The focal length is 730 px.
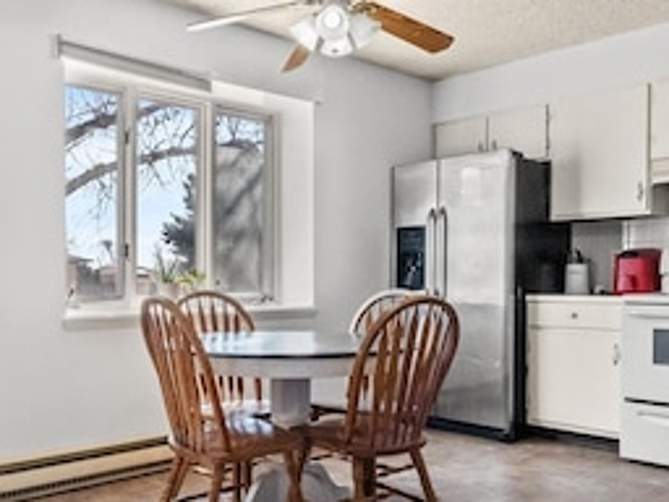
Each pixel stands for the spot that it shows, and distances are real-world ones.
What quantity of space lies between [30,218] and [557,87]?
3.36 meters

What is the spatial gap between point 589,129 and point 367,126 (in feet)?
4.52

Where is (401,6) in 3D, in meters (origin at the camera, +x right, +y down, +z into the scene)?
(0.34, -1.29, 4.05)

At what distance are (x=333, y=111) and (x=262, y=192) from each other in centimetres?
70

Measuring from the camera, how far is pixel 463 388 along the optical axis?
4.59m

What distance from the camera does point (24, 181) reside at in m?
3.18

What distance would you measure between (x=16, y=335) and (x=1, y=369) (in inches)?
6.5

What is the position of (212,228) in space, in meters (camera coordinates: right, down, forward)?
(-0.72, -0.12, 4.21)

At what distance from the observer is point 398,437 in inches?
99.1

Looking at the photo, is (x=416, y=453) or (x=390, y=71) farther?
(x=390, y=71)

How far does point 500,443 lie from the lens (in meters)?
4.39

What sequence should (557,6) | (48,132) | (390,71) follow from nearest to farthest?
(48,132) < (557,6) < (390,71)

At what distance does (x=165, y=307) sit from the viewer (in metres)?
2.29

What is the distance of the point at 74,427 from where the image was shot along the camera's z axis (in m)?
3.30

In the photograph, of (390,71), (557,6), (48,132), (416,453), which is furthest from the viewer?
(390,71)

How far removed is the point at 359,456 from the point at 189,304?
1.50 meters

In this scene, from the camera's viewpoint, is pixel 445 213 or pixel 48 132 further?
pixel 445 213

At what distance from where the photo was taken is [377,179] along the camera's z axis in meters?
5.05

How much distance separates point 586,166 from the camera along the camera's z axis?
15.2 feet

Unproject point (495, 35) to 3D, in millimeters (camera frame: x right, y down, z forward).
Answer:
(929, -1258, 4527)

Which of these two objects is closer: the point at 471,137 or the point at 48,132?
the point at 48,132

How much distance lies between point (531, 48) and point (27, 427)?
146 inches

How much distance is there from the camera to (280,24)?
13.9 ft
